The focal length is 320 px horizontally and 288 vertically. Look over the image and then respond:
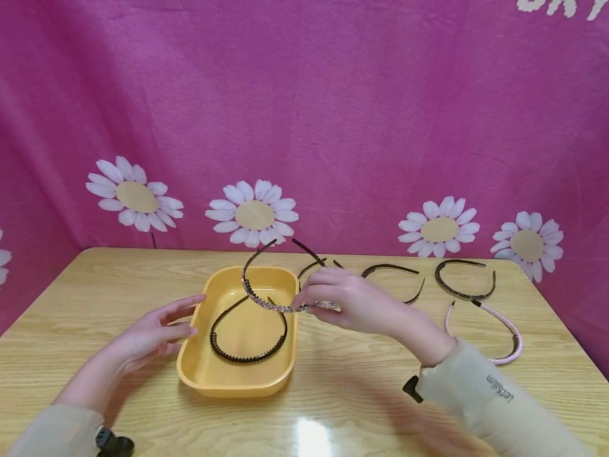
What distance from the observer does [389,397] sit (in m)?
0.467

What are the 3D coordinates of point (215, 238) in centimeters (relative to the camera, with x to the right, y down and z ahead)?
(-19.2, 2.4, 70.3)

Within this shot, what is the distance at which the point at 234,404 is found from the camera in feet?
1.528

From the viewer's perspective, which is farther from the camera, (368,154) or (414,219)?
(414,219)

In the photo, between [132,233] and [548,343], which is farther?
[132,233]

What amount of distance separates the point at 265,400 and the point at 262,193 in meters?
0.395

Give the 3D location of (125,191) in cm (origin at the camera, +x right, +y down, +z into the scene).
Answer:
(-34.1, -7.9, 63.3)

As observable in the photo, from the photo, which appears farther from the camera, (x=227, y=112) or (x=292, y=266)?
(x=292, y=266)

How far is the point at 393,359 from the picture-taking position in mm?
516

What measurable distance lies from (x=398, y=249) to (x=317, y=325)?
284 millimetres

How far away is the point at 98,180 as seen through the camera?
0.620m

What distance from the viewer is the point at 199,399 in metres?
0.470

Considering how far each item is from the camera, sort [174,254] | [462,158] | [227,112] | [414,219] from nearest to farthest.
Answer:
[227,112], [462,158], [414,219], [174,254]

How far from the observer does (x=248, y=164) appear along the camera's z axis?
59.2cm

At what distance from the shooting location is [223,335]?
547 millimetres

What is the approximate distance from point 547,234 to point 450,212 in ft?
0.685

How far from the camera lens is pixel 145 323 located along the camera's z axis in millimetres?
460

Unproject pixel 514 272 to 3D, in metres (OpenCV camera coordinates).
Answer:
(0.473, 0.110, 0.685)

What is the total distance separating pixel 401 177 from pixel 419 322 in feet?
1.102

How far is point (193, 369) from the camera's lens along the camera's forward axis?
0.495 m

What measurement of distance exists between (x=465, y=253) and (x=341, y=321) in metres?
0.479

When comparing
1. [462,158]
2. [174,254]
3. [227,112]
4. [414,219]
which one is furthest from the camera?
[174,254]

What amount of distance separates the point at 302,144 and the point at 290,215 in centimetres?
17.4
